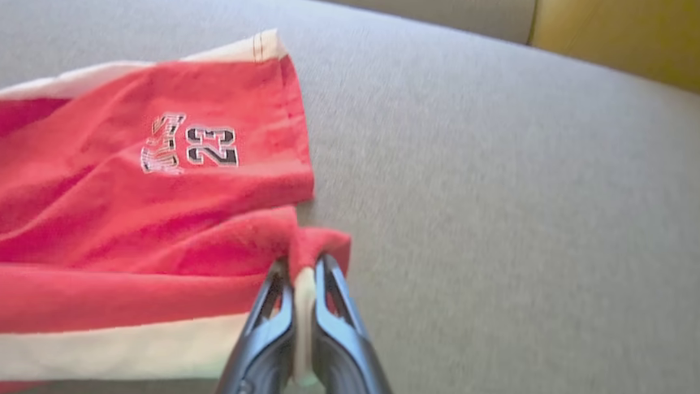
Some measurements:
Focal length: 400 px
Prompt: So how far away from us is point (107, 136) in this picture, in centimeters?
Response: 24.8 cm, roughly.

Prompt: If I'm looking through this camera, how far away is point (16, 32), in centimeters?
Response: Looks like 33.9 cm.

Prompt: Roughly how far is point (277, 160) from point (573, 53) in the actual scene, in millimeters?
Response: Roughly 443 mm.

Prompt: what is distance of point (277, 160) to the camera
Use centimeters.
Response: It's about 27.1 cm away.

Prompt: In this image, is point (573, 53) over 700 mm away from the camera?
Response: no

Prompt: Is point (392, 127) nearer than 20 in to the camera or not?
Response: yes

